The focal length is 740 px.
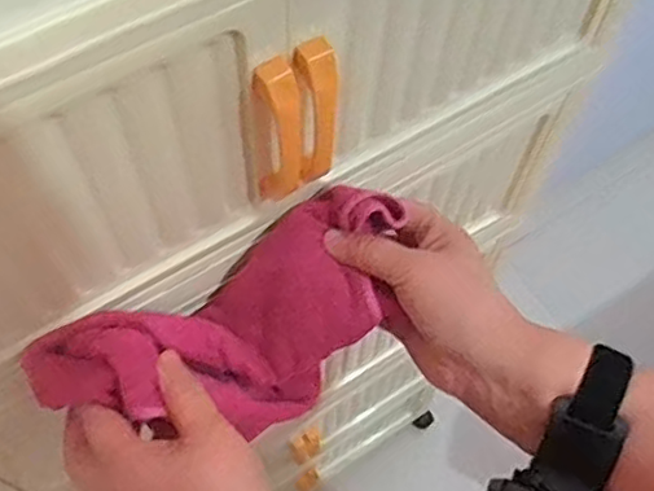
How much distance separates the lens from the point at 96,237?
371 mm

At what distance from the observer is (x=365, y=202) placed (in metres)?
0.434

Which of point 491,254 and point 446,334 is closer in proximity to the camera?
point 446,334

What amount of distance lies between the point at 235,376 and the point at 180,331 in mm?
45

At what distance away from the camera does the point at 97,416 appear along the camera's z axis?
0.394 metres

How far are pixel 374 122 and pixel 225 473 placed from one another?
21.7 cm

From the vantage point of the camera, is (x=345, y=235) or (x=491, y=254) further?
(x=491, y=254)

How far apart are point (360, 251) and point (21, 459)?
0.973 ft

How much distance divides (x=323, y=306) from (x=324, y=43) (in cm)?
16.8

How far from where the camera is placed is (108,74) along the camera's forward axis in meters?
0.282

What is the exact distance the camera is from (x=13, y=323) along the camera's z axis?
0.392 metres

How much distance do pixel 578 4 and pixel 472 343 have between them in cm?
24.4

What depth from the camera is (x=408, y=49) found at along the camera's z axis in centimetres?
40.6

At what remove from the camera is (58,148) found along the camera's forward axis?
0.304 m

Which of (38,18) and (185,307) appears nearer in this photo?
(38,18)

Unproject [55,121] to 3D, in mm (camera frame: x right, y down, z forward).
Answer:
(-109, -50, 290)

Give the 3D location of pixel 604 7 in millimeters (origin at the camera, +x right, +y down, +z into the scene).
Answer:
(186, -161, 500)

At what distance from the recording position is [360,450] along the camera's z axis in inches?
51.14

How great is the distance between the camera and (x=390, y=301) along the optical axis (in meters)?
0.427

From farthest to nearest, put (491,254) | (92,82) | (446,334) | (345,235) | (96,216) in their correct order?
(491,254), (345,235), (446,334), (96,216), (92,82)

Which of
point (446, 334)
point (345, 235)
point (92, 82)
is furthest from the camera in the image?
point (345, 235)

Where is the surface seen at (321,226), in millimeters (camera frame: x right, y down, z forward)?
(-3, -12, 445)

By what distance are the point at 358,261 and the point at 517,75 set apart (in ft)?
0.606
